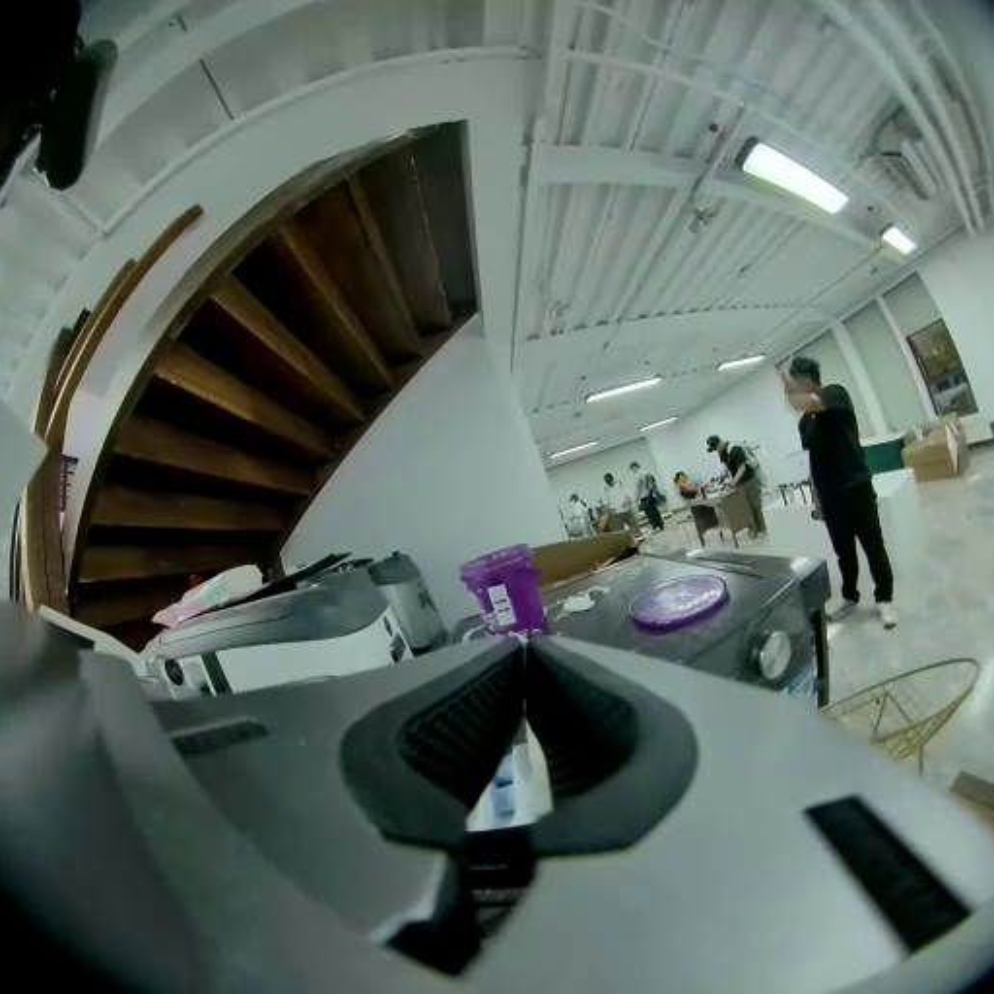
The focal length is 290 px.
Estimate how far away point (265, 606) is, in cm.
42.6
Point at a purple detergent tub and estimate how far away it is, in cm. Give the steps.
Pixel: (503, 581)
Endpoints: (477, 605), (538, 585)
Apparent span = √((538 - 477)² + (605 - 585)²) = 64 px
Actual span ≈ 13.0 cm
Distance from the camera = focal length · actual span / apparent span = 290 · 13.0 / 64 = 58.9 cm
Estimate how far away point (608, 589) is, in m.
0.64
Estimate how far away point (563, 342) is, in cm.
262.6
